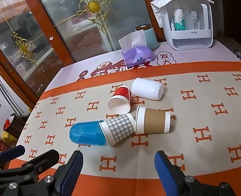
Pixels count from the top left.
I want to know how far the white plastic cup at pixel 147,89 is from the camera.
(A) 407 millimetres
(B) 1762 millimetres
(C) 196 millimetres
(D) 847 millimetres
(A) 407 millimetres
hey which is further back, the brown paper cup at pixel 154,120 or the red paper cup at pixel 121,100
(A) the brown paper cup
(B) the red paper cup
(B) the red paper cup
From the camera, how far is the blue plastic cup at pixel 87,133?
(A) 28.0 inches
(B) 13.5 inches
(B) 13.5 inches
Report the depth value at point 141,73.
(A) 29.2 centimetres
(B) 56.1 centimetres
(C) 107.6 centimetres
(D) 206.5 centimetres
(B) 56.1 centimetres
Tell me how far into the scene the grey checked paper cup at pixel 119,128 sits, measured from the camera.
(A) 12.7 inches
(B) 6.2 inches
(A) 12.7 inches
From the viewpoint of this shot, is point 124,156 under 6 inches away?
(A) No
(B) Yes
(A) No
